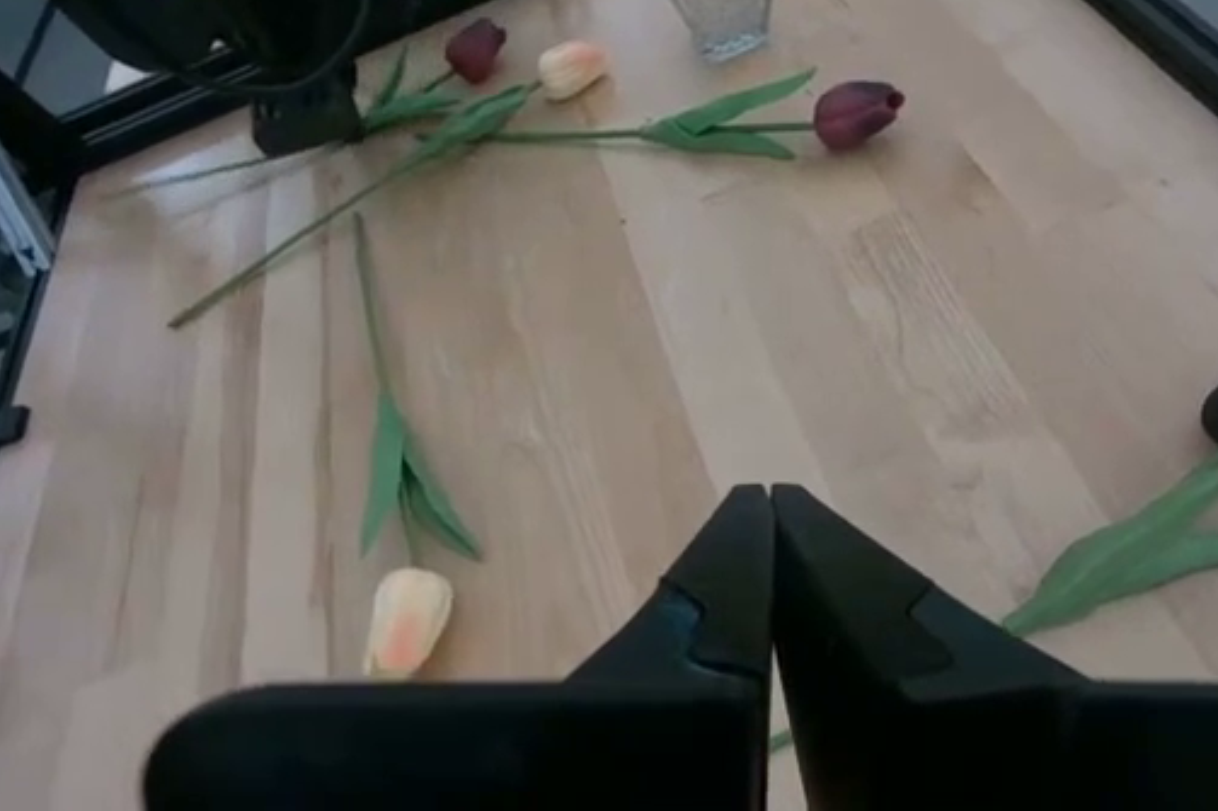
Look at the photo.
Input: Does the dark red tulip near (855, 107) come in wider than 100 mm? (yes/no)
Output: no
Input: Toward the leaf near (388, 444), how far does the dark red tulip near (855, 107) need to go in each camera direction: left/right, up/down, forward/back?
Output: left: 239 mm, down: 177 mm and back: 26 mm
